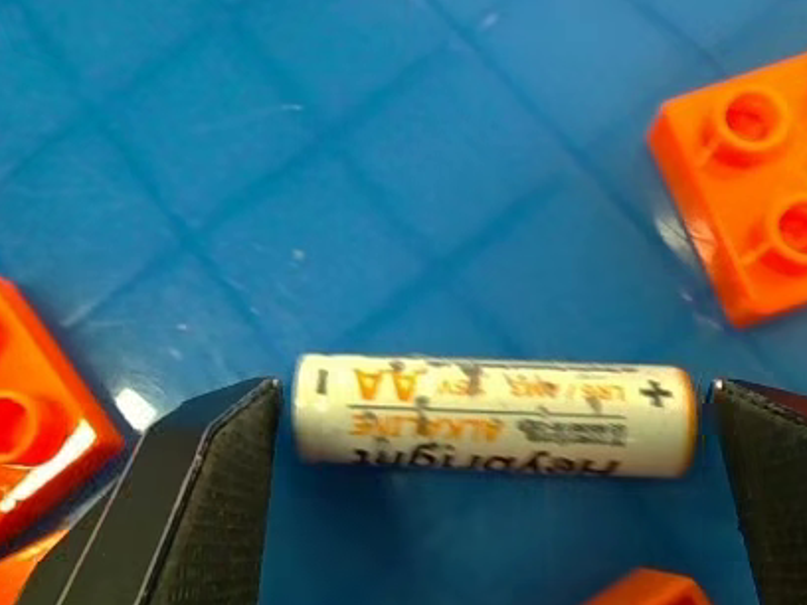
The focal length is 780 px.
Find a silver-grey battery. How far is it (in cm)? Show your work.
Location: (489, 416)
Endpoints: (292, 408), (698, 423)
Apparent size = √((698 − 292)² + (423 − 408)²) = 406 px
True size ≈ 5.2 cm
Distance from the camera = focal length × true size ÷ apparent size = 780 × 5.2 ÷ 406 = 10.0 cm
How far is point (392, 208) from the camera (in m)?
0.120
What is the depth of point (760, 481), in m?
0.085
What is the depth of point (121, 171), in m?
0.125
